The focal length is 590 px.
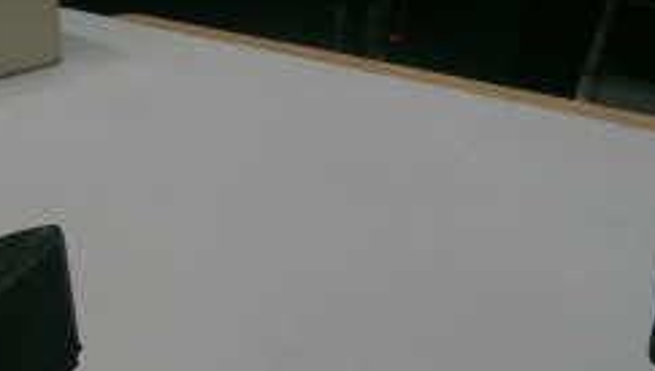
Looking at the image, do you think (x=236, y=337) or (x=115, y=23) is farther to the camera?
(x=115, y=23)

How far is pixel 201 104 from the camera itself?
16.56 inches

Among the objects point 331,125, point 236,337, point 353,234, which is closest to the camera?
point 236,337

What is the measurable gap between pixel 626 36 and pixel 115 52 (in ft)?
4.80

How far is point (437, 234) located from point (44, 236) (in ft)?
0.72

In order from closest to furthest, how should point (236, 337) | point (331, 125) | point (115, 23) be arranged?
point (236, 337), point (331, 125), point (115, 23)

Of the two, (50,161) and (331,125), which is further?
(331,125)

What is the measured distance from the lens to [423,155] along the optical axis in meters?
0.36

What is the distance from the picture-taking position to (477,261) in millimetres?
262

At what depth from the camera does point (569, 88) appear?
5.480ft

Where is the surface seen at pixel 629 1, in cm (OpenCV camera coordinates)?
(76.8, -46.6, 154.8)

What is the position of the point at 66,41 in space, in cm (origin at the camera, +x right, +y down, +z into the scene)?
(-24.0, -13.1, 54.3)

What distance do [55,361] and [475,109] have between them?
393 mm

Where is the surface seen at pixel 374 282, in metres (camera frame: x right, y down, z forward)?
(0.019, 0.041, 0.243)

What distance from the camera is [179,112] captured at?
40.4 centimetres

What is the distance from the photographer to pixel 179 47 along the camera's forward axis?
1.800ft

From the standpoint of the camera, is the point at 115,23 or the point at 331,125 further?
the point at 115,23

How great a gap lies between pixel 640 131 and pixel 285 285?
0.996ft

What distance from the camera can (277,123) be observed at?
39.6 cm

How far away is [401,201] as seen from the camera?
1.009 feet

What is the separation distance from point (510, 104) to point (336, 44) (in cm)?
147.5

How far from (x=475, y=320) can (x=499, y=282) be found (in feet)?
0.10

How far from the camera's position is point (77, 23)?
1.979 ft
